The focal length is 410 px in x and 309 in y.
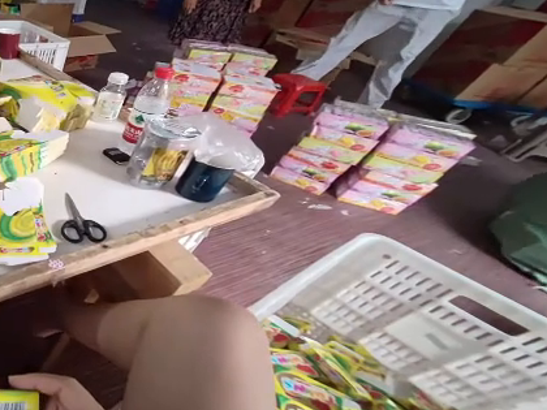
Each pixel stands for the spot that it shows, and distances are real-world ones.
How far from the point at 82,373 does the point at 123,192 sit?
1.923 feet

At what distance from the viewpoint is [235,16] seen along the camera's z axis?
2751 millimetres

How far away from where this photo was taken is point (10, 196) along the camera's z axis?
1.691ft

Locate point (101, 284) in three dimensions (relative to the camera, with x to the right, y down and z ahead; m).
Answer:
(-0.269, 0.196, 0.704)

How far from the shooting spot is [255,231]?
6.041ft

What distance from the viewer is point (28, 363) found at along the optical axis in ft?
2.953

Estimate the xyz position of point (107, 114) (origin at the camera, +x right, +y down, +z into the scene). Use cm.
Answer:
(-31.7, -25.9, 85.3)

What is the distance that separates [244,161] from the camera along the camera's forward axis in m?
0.718

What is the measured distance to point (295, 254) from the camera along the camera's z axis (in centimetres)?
181.0

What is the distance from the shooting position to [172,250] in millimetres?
631

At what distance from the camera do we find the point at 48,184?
1.998 ft

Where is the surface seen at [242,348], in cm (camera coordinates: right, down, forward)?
(-2.7, 16.3, 40.5)

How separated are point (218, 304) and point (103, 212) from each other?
0.280 metres

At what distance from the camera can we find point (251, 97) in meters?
2.022

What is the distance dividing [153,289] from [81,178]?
26.0 cm
